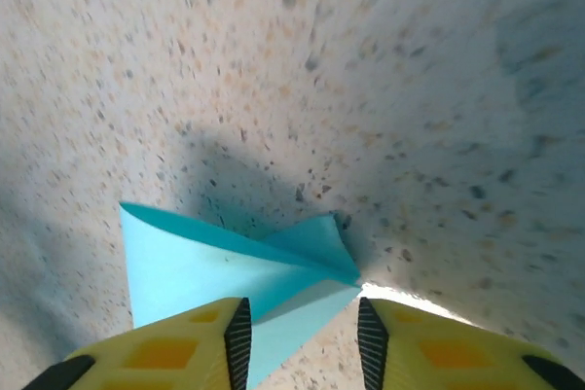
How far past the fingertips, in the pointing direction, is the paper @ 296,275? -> 13 mm
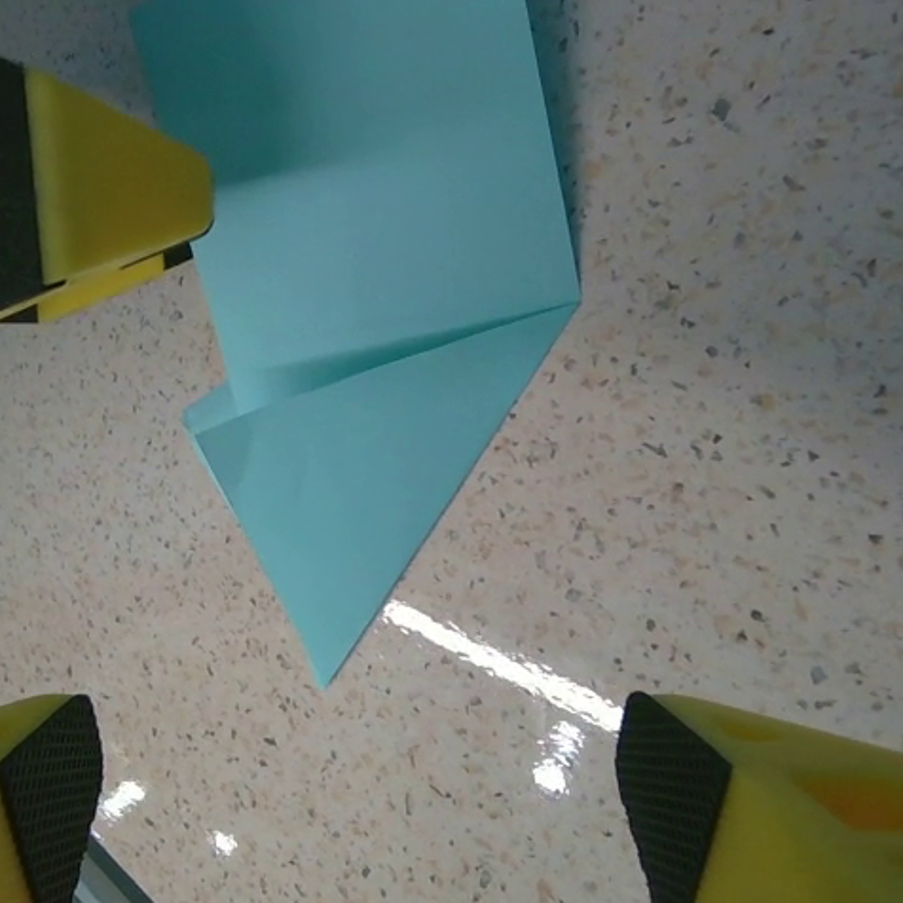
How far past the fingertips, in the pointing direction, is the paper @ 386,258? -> 113 mm
